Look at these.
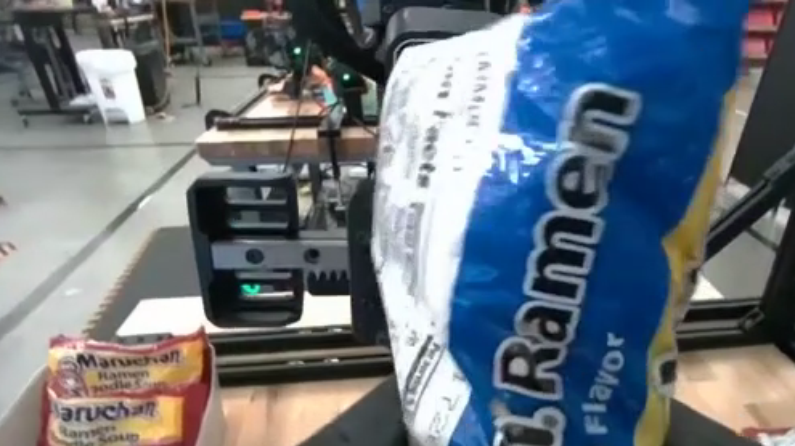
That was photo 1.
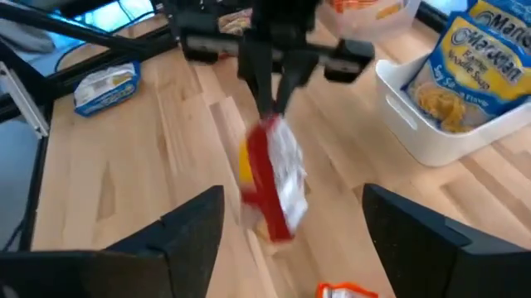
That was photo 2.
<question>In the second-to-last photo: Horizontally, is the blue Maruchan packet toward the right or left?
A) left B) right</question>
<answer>B) right</answer>
